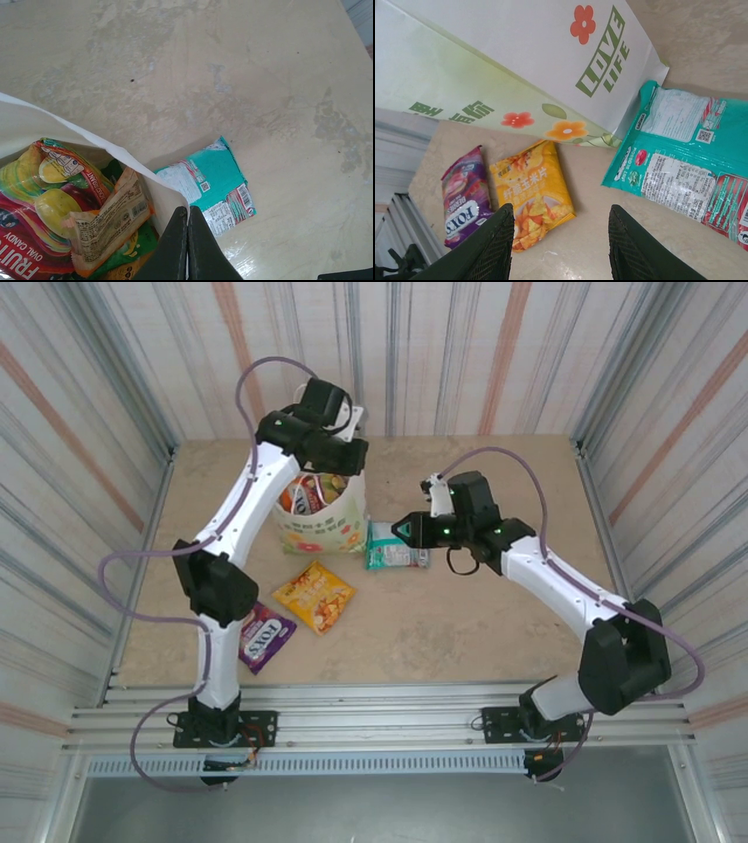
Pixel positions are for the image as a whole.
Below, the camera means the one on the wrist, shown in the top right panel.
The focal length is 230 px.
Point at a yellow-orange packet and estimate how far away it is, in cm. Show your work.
Position in the image: (533, 195)
Opposite edges: (520, 151), (545, 235)
Span in the image = sqrt((545 - 520)^2 + (235 - 151)^2) = 88 px
Real span ≈ 13.2 cm
Distance from the camera = focal length * real span / span in the image = 230 * 13.2 / 88 = 34.5 cm
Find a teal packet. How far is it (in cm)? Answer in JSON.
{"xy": [681, 166], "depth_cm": 21.9}
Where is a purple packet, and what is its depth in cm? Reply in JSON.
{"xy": [463, 195], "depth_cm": 40.8}
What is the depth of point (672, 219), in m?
0.239
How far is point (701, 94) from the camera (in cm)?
25.8
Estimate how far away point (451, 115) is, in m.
0.171
